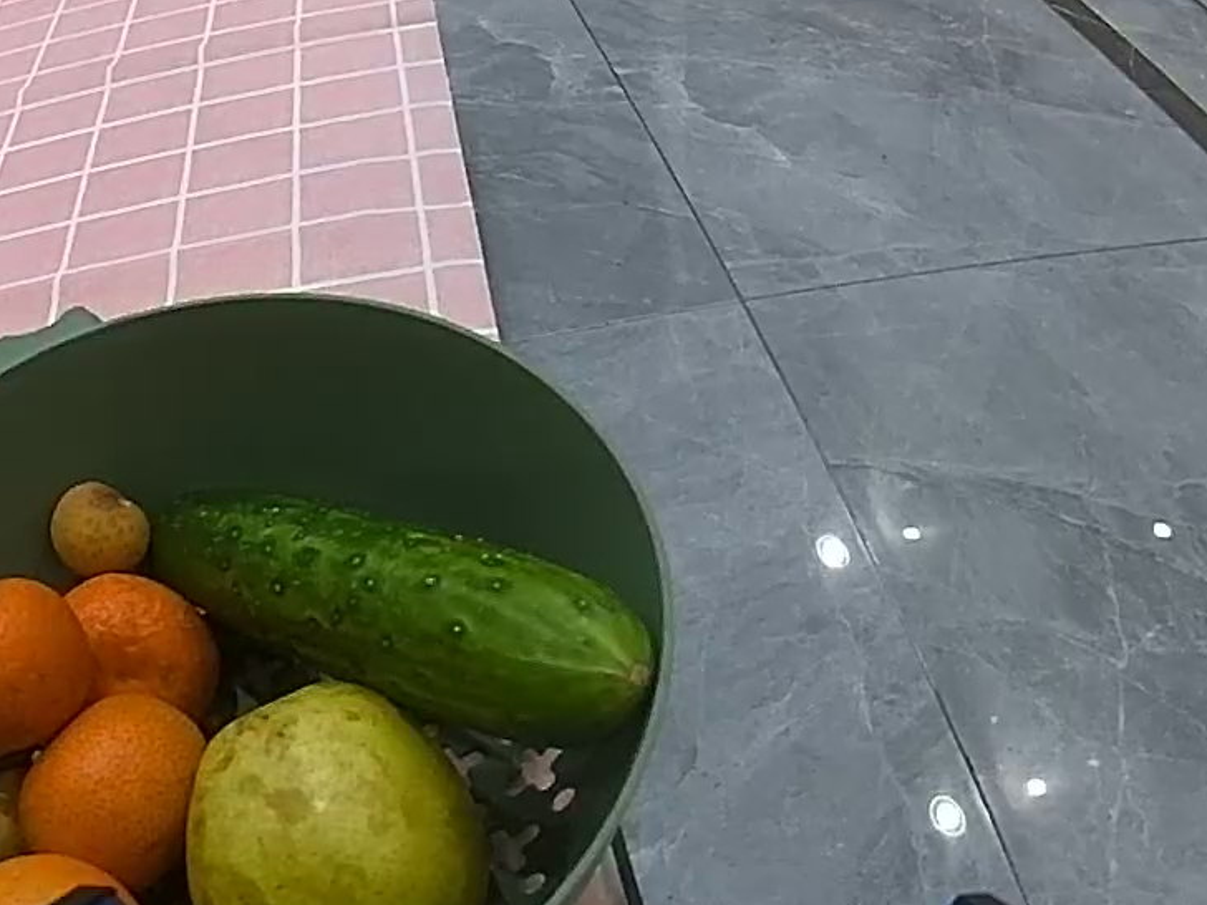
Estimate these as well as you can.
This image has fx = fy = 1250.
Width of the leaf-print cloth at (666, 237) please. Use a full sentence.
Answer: This image doesn't seem to have a leaf-print cloth in it.
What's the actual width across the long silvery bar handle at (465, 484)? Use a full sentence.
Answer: I can't answer that: there isn't a long silvery bar handle in the photo.
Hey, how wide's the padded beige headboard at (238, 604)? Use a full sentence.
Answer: This image doesn't seem to have a padded beige headboard in it.
Locate the cucumber and estimate the distance from the camera (cm).
Answer: (400, 612), 24.0 cm
